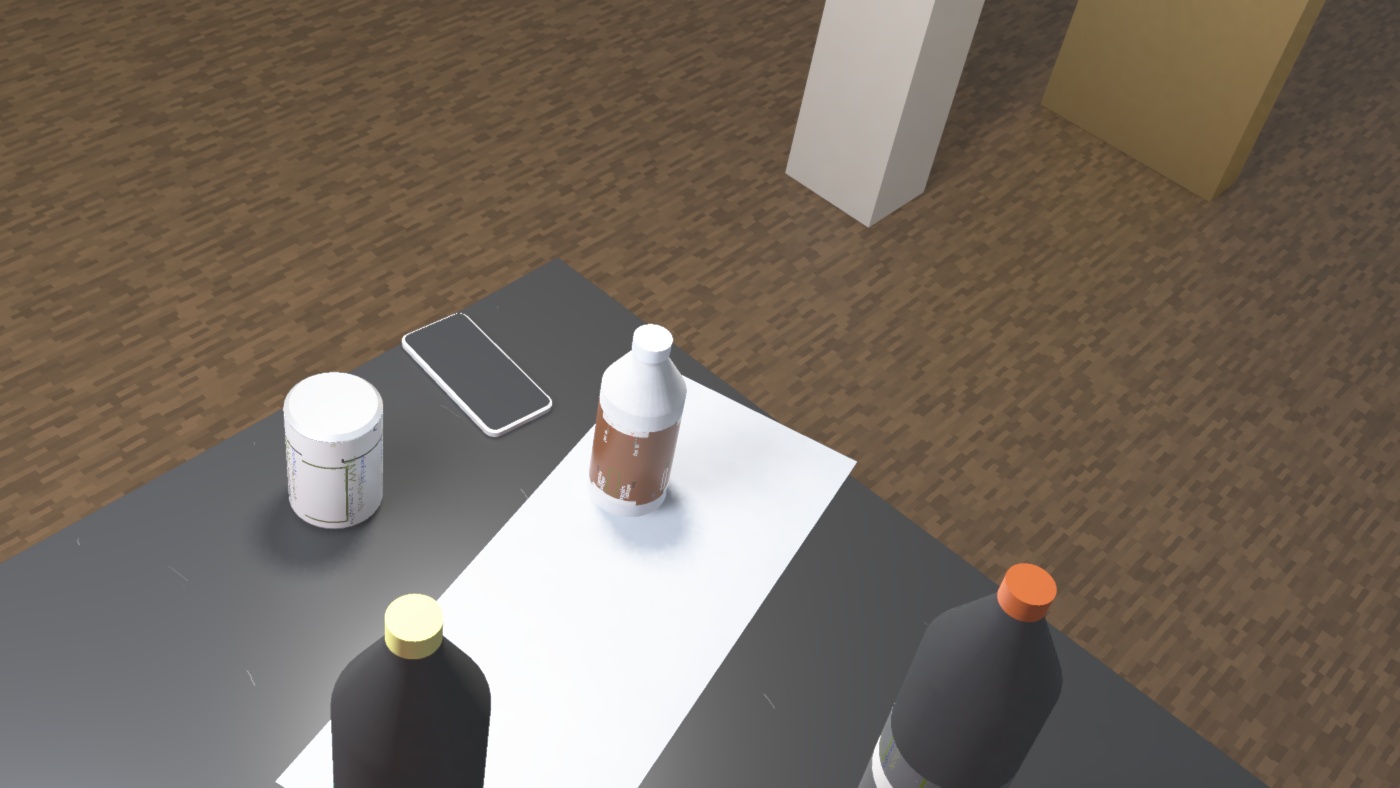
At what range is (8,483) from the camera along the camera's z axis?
1.952 m

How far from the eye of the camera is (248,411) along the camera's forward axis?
2102mm

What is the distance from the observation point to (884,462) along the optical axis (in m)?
2.219

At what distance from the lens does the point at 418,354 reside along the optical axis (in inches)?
53.04

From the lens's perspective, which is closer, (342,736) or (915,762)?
(342,736)

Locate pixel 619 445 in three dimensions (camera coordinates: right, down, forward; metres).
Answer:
(-0.064, 0.041, 1.204)

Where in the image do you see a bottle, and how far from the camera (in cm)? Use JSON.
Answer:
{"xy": [637, 427], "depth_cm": 118.5}

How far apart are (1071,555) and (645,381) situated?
1.155 m

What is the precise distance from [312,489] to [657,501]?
0.281m

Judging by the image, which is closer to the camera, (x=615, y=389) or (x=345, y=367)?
(x=615, y=389)

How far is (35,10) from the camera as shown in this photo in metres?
2.695

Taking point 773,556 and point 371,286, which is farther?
point 371,286

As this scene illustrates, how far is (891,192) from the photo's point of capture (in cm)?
259.6

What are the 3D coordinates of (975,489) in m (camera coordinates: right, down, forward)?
(0.403, 0.140, 2.208)

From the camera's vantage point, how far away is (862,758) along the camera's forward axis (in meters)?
1.129

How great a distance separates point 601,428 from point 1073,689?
1.414 ft

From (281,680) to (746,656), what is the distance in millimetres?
351

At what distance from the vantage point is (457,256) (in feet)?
7.869
